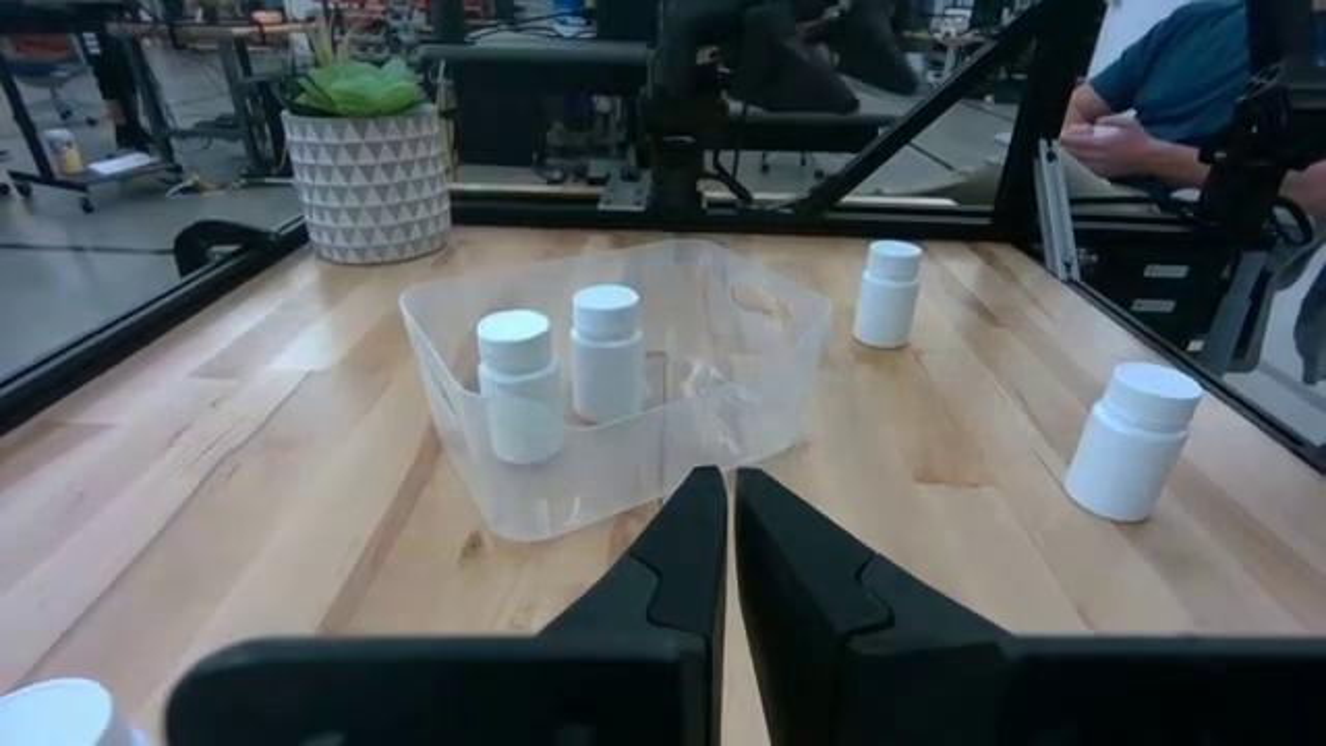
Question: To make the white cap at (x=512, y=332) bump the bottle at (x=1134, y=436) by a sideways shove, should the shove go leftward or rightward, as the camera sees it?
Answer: Rightward.

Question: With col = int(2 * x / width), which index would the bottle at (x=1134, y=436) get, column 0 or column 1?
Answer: Column 1.

